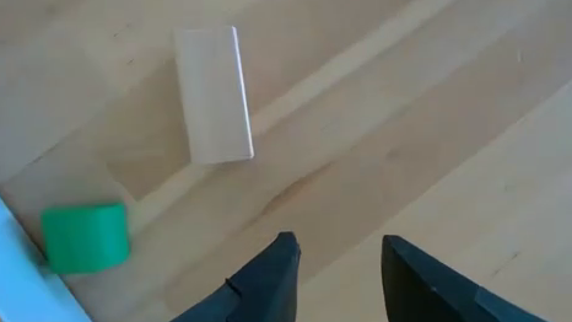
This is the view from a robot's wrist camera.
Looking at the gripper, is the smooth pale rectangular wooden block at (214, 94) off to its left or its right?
left
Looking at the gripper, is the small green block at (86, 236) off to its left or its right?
left
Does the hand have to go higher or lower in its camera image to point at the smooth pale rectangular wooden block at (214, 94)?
up
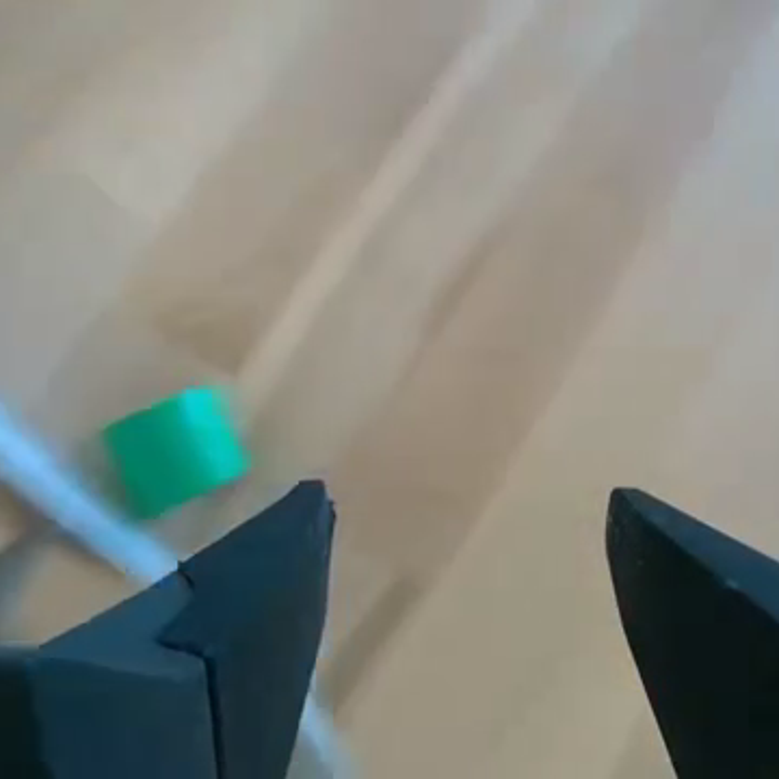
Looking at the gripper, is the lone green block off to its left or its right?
left
